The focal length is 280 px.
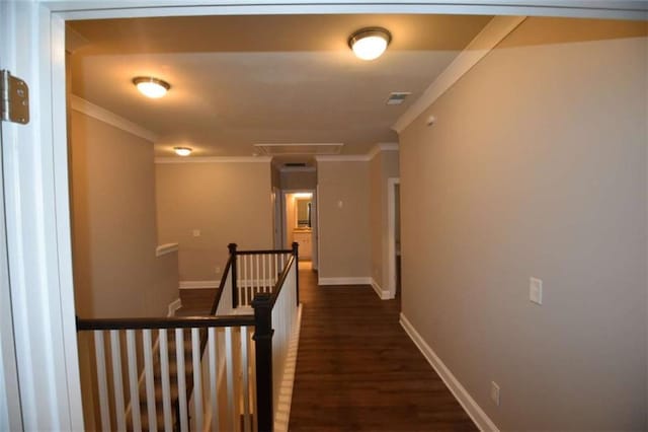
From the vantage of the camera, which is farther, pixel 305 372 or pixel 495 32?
pixel 305 372

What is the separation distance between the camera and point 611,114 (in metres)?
1.01

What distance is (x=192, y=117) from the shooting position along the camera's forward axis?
3064 millimetres

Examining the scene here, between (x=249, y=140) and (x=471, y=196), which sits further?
(x=249, y=140)

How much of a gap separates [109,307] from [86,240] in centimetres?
72

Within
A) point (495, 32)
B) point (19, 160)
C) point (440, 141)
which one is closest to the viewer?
point (19, 160)

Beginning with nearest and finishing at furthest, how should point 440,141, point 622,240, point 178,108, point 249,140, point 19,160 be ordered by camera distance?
point 19,160 → point 622,240 → point 440,141 → point 178,108 → point 249,140

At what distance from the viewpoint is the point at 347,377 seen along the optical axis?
2.46m

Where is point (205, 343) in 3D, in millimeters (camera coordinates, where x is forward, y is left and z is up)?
(3107, 1327, -1417)

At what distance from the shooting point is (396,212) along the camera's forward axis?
16.1ft

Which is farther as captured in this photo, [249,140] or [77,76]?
[249,140]

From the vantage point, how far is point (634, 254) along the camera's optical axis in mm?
952

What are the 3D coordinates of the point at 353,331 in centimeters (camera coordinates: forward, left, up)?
(339, -36, -140)

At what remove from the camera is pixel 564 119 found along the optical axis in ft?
3.92

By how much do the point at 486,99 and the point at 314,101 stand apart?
1494 millimetres

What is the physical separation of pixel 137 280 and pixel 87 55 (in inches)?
96.3

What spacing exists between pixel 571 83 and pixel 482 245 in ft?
3.24

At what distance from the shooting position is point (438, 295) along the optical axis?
8.15 ft

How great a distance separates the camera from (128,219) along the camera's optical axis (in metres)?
3.21

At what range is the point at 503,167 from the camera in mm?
1587

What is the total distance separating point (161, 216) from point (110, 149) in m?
2.73

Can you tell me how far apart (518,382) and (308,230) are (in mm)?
7515

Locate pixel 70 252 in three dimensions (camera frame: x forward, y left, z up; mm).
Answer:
(678, 617, -87)
